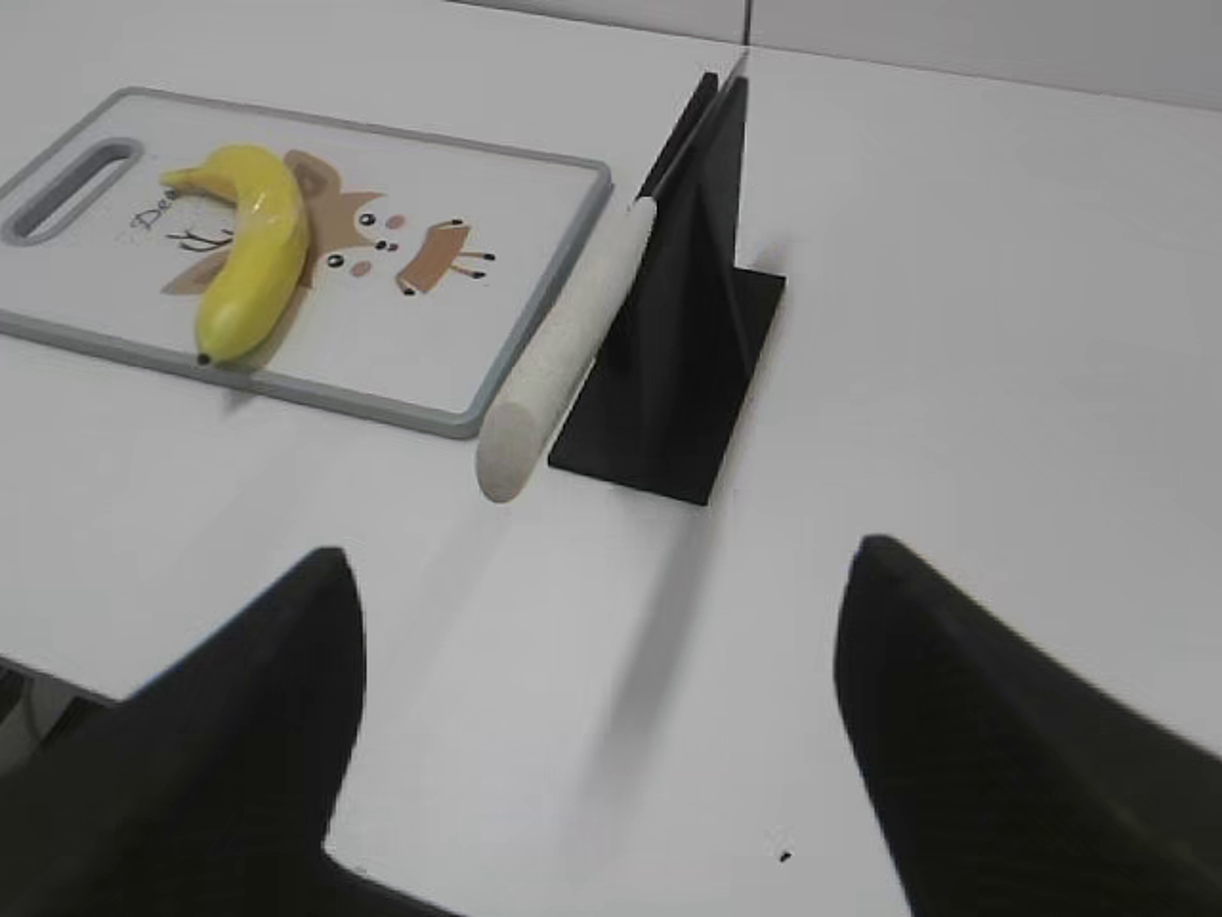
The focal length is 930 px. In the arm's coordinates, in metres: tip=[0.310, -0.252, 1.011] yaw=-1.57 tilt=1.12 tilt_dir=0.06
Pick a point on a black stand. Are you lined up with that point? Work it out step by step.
Black stand: pixel (655, 411)
Where the gripper would land if it went straight down: below the image
Offset right in the image ≈ 0.004 m
Offset up in the image ≈ 0.208 m
Image right, in the arm's axes = (cos(yaw), sin(yaw)) = (cos(-1.57), sin(-1.57)) = (0.001, -1.000)
Image up, in the arm's axes = (-sin(yaw), cos(yaw)) = (1.000, 0.001)
Move = offset right × image right + offset up × image up = 0.004 × (0.001, -1.000) + 0.208 × (1.000, 0.001) = (0.208, -0.004) m
New position = tip + move = (0.310, -0.252) + (0.208, -0.004) = (0.518, -0.256) m
Length of the move = √(0.208² + (-0.004)²) = 0.208 m
Lined up (within 0.02 m)? 0.208 ≥ 0.02, so no
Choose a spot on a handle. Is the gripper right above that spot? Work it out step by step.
Handle: pixel (524, 415)
Where the gripper would land if it went straight down: below the image
Offset right in the image ≈ -0.032 m
Offset up in the image ≈ 0.118 m
Image right, in the arm's axes = (cos(yaw), sin(yaw)) = (cos(-1.57), sin(-1.57)) = (0.001, -1.000)
Image up, in the arm's axes = (-sin(yaw), cos(yaw)) = (1.000, 0.001)
Move = offset right × image right + offset up × image up = -0.032 × (0.001, -1.000) + 0.118 × (1.000, 0.001) = (0.118, 0.032) m
New position = tip + move = (0.310, -0.252) + (0.118, 0.032) = (0.428, -0.220) m
Length of the move = √(0.118² + 0.032²) = 0.122 m
Lined up (within 0.02 m)? 0.122 ≥ 0.02, so no
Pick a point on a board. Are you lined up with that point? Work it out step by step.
Board: pixel (447, 239)
Where the gripper would land if it went straight down: below the image
Offset right in the image ≈ -0.109 m
Offset up in the image ≈ 0.366 m
Image right, in the arm's axes = (cos(yaw), sin(yaw)) = (cos(-1.57), sin(-1.57)) = (0.001, -1.000)
Image up, in the arm's axes = (-sin(yaw), cos(yaw)) = (1.000, 0.001)
Move = offset right × image right + offset up × image up = -0.109 × (0.001, -1.000) + 0.366 × (1.000, 0.001) = (0.366, 0.109) m
New position = tip + move = (0.310, -0.252) + (0.366, 0.109) = (0.676, -0.143) m
Length of the move = √(0.366² + 0.109²) = 0.382 m
Lined up (within 0.02 m)? 0.382 ≥ 0.02, so no
